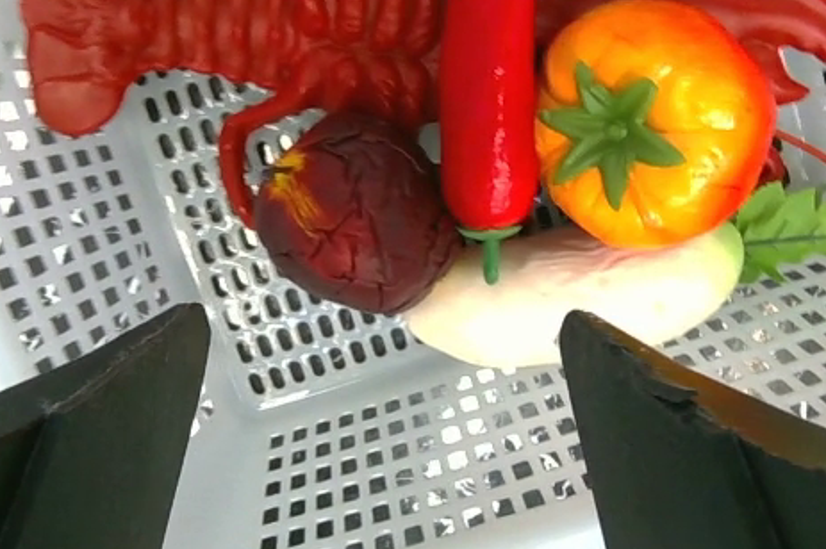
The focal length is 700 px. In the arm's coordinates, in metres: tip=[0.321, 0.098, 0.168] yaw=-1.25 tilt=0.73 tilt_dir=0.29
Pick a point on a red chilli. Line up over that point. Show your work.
Red chilli: at (487, 79)
Spot straight below the gripper: (380, 264)
Offset right in the image ≈ 0.032 m
Offset up in the image ≈ 0.059 m
Image right, in the arm's axes = (cos(yaw), sin(yaw)) = (cos(-1.25), sin(-1.25)) = (0.315, -0.949)
Image up, in the arm's axes = (-sin(yaw), cos(yaw)) = (0.949, 0.315)
Move = offset right · image right + offset up · image up = 0.032 · (0.315, -0.949) + 0.059 · (0.949, 0.315) = (0.066, -0.012) m
Goal = tip + move = (0.321, 0.098) + (0.066, -0.012) = (0.387, 0.086) m
Length of the move = √(0.066² + (-0.012)²) = 0.067 m
Lined up to begin with (within 0.02 m)? 0.067 ≥ 0.02, so no
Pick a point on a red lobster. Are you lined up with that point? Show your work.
Red lobster: at (348, 41)
Spot straight below the gripper: (380, 264)
Offset right in the image ≈ -0.011 m
Offset up in the image ≈ 0.073 m
Image right, in the arm's axes = (cos(yaw), sin(yaw)) = (cos(-1.25), sin(-1.25)) = (0.315, -0.949)
Image up, in the arm's axes = (-sin(yaw), cos(yaw)) = (0.949, 0.315)
Move = offset right · image right + offset up · image up = -0.011 · (0.315, -0.949) + 0.073 · (0.949, 0.315) = (0.066, 0.033) m
Goal = tip + move = (0.321, 0.098) + (0.066, 0.033) = (0.387, 0.131) m
Length of the move = √(0.066² + 0.033²) = 0.074 m
Lined up (within 0.02 m)? 0.074 ≥ 0.02, so no
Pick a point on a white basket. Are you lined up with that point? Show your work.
White basket: at (373, 478)
Spot straight below the gripper: (380, 264)
Offset right in the image ≈ -0.001 m
Offset up in the image ≈ -0.086 m
Image right, in the arm's axes = (cos(yaw), sin(yaw)) = (cos(-1.25), sin(-1.25)) = (0.315, -0.949)
Image up, in the arm's axes = (-sin(yaw), cos(yaw)) = (0.949, 0.315)
Move = offset right · image right + offset up · image up = -0.001 · (0.315, -0.949) + (-0.086) · (0.949, 0.315) = (-0.082, -0.026) m
Goal = tip + move = (0.321, 0.098) + (-0.082, -0.026) = (0.239, 0.072) m
Length of the move = √((-0.082)² + (-0.026)²) = 0.086 m
Lined up (within 0.02 m)? 0.086 ≥ 0.02, so no
